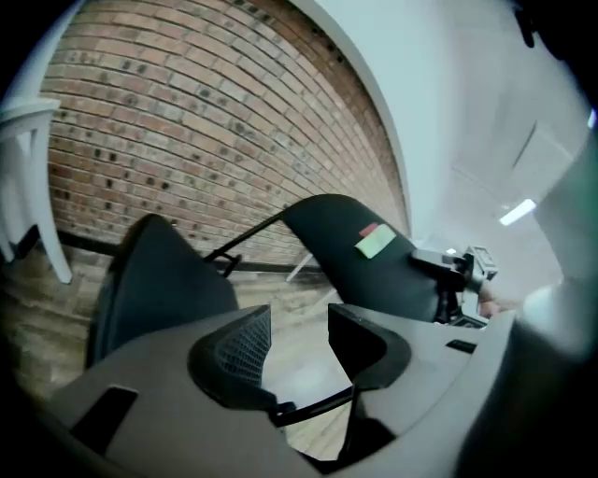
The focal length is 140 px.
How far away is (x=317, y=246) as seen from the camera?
1.035 feet

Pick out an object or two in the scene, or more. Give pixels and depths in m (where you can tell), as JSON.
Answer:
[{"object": "backrest", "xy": [362, 260], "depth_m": 0.256}, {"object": "seat", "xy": [160, 280]}]

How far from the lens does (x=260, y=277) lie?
106.8cm

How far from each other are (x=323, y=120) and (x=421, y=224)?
3264 millimetres

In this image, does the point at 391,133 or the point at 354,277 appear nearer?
the point at 354,277

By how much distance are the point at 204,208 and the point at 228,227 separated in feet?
0.563

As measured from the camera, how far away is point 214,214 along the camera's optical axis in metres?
0.650

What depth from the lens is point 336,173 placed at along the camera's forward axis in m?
0.845

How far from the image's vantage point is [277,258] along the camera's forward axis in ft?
3.714

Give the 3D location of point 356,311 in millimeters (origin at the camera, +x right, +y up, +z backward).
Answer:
(37, -47, -77)

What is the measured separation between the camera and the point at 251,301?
0.863 metres

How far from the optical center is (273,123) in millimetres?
508

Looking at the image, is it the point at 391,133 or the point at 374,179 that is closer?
the point at 391,133

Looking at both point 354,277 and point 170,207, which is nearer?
point 354,277

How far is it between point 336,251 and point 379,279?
0.100m

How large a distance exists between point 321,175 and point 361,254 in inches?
26.67

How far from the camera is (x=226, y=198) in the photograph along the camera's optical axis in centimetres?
63.3

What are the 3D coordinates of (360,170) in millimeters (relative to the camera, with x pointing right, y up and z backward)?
(456, 472, -921)
